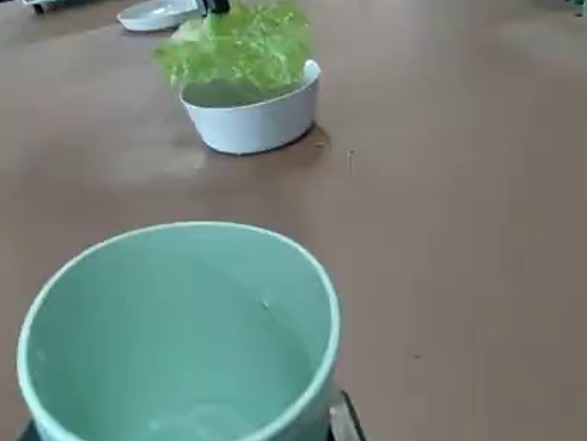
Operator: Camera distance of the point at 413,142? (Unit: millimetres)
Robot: 455 mm
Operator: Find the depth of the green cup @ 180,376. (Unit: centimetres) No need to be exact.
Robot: 15 cm
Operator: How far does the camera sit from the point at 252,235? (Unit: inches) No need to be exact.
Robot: 5 in
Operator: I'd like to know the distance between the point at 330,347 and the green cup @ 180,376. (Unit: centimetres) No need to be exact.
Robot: 6 cm
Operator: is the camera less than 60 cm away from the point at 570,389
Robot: Yes
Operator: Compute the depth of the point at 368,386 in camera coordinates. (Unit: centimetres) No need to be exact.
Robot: 27 cm
